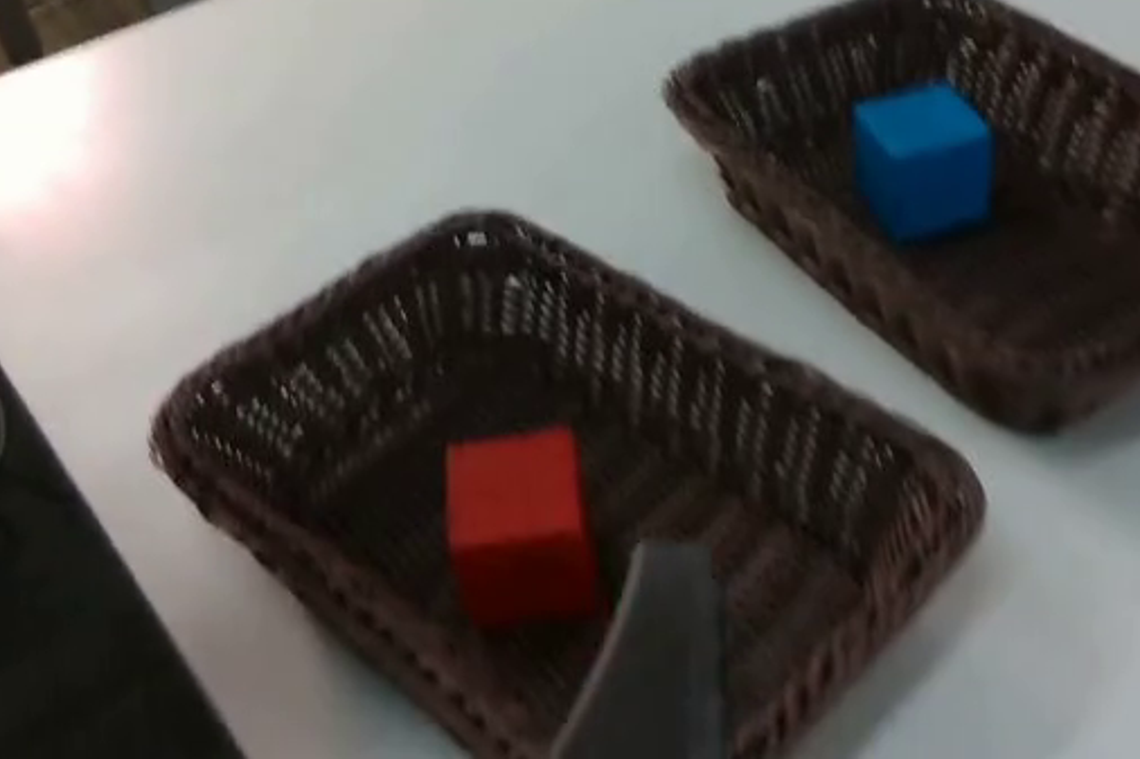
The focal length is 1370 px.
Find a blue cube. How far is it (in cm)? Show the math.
Pixel: (922, 140)
Endpoints: (908, 91), (941, 233)
Size in the image = √((941 - 908)² + (233 - 91)²) = 146 px
Actual size ≈ 7.1 cm
Distance = focal length · actual size / size in the image = 1370 · 7.1 / 146 = 66.6 cm
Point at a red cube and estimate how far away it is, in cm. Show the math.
Pixel: (521, 550)
Endpoints: (504, 437), (532, 617)
Size in the image = √((532 - 504)² + (617 - 437)²) = 182 px
Actual size ≈ 6.6 cm
Distance = focal length · actual size / size in the image = 1370 · 6.6 / 182 = 49.7 cm
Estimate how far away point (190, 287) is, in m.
0.717
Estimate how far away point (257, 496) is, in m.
0.556
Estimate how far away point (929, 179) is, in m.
0.644
